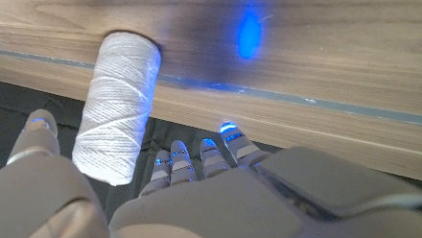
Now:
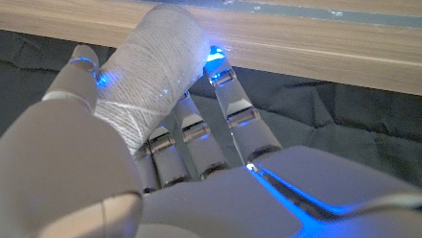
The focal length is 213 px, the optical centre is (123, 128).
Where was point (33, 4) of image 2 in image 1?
[59, 72]
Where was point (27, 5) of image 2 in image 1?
[54, 73]
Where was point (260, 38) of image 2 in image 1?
[253, 115]
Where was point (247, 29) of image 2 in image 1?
[239, 106]
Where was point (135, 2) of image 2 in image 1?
hidden
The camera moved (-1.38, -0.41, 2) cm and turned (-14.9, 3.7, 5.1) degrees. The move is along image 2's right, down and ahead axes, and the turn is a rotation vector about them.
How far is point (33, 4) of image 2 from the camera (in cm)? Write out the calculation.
Same point in image 1: (59, 72)
Lens distortion: small, but non-square pixels can throw off triangulation
Estimated depth ≈ 27.6 cm
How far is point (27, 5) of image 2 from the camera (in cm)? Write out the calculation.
Same point in image 1: (54, 73)
Lens distortion: small, but non-square pixels can throw off triangulation
Estimated depth ≈ 28.5 cm
